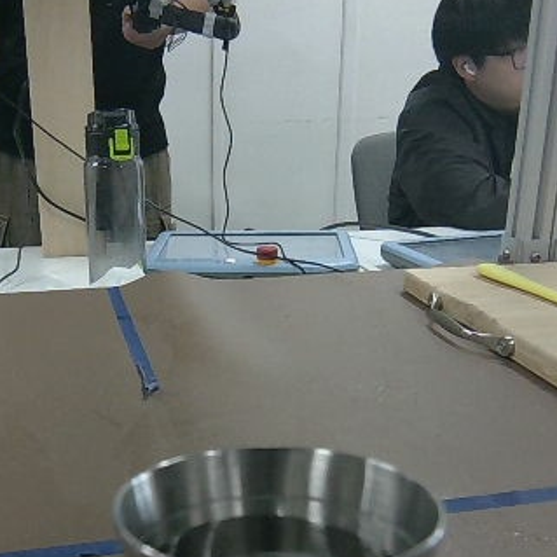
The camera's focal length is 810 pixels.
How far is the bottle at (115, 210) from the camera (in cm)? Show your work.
Actual size: about 17.5 cm
Endpoints: (111, 111), (118, 268)
Size in pixels = sqrt((118 - 111)^2 + (268 - 111)^2) = 157 px
Distance from the camera = focal length * actual size / size in pixels = 810 * 17.5 / 157 = 90.3 cm
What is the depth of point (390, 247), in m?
1.19
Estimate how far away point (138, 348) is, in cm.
54.8
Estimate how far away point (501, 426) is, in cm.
42.6
